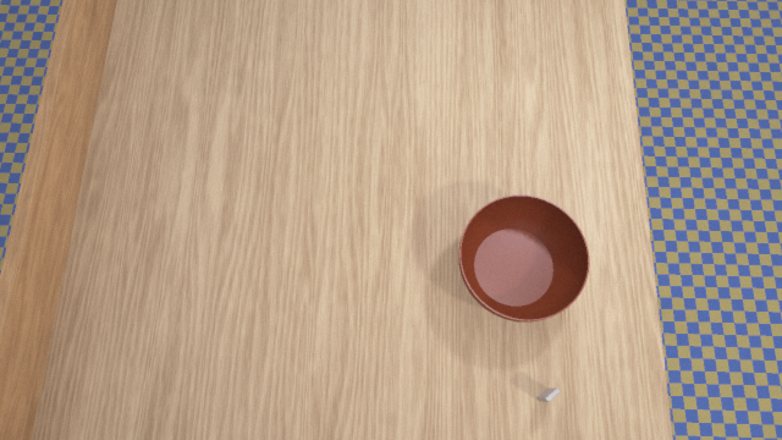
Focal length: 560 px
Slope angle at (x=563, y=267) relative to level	54 deg
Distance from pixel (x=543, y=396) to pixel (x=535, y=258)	7.7 inches
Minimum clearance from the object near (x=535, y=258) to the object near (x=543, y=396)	3.5 inches
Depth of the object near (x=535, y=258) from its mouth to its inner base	2.8 inches
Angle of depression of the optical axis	73 deg
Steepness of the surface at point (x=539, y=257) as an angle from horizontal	0 deg
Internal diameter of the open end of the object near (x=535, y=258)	6.8 inches
